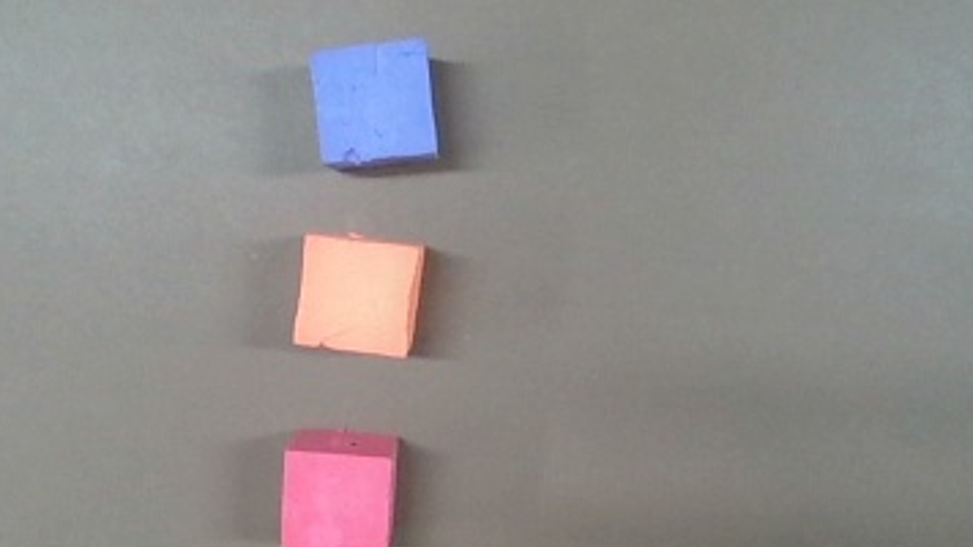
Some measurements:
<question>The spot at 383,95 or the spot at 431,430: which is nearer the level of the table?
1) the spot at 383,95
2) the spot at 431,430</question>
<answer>2) the spot at 431,430</answer>
